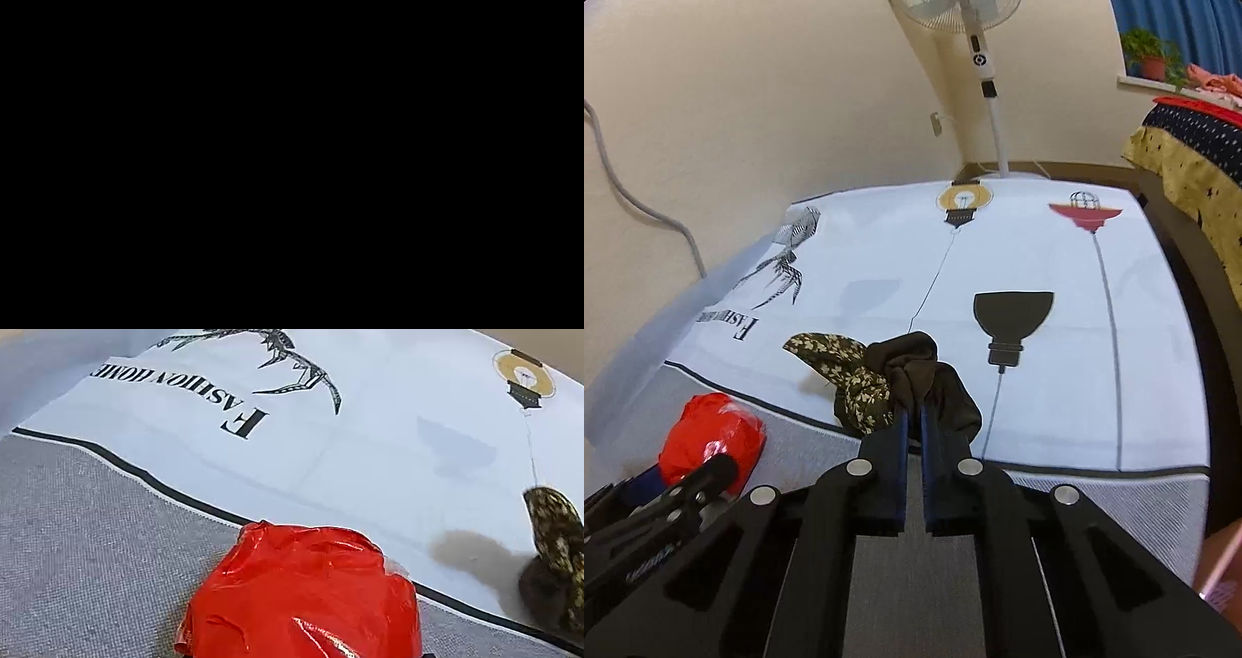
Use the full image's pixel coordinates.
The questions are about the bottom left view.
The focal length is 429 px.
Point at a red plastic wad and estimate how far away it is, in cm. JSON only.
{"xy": [300, 645], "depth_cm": 10.3}
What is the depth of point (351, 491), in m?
0.198
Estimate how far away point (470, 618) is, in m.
0.162
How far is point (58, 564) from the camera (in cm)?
14.2
